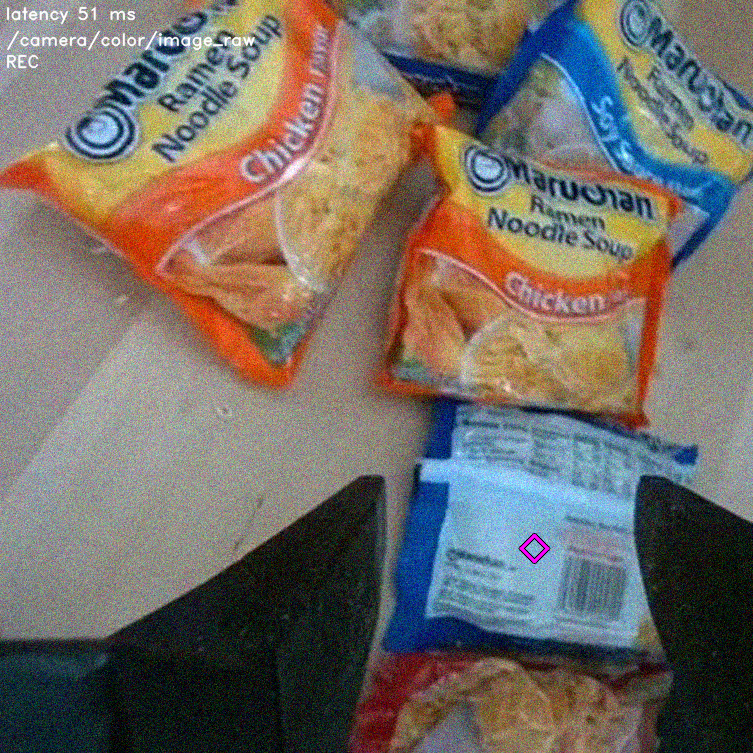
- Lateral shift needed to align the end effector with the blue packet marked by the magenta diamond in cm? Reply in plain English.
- About 2.7 cm to the right.
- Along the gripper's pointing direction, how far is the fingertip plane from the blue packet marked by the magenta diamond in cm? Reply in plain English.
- 14.9 cm.
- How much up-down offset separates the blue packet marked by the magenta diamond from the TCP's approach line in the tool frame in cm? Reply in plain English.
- Moving 10.8 cm down aligns it.
